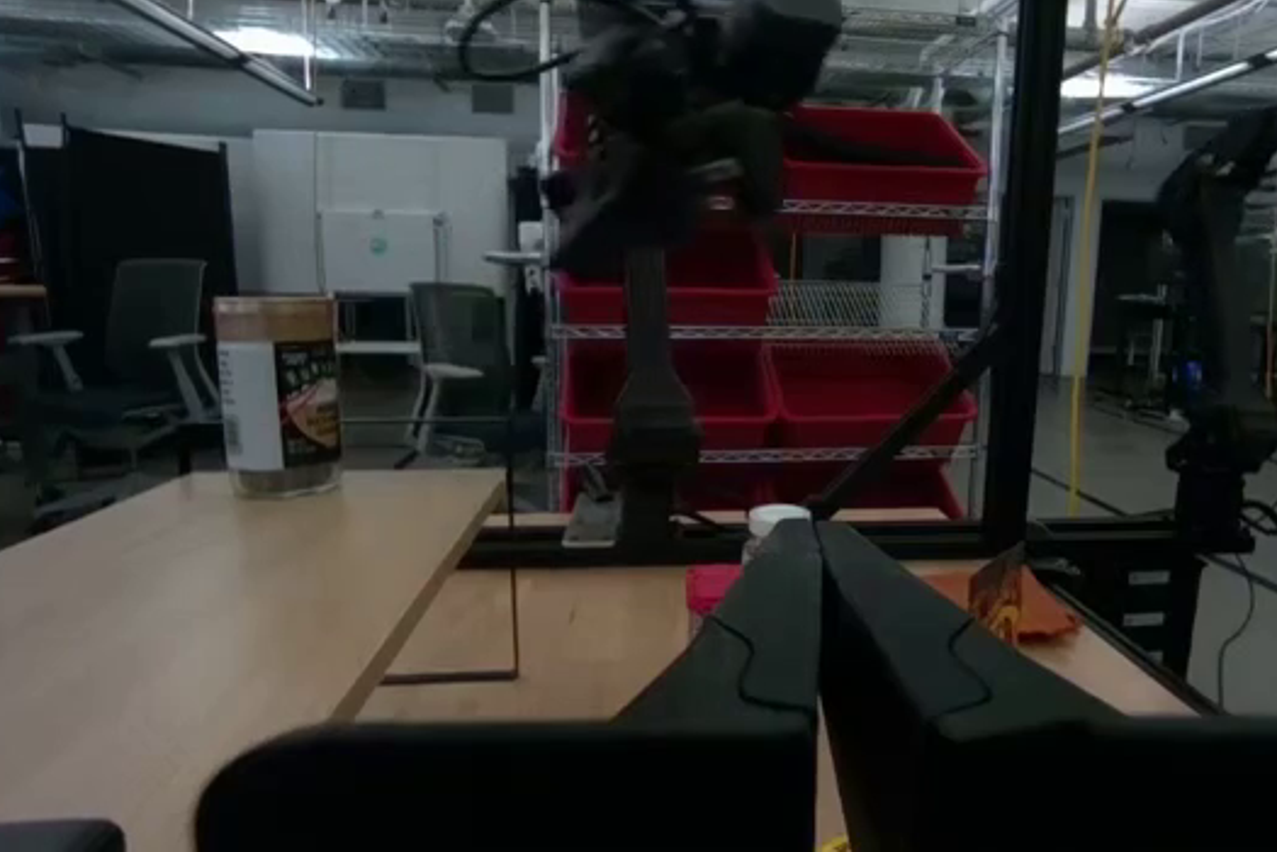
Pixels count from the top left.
Question: Say the depth of the tan cylinder @ [271, 329]. A rough figure will do.
Answer: 42 cm.

Question: From end to end, how long is the tan cylinder @ [271, 329]? A rough figure will do.
Answer: 11 cm.

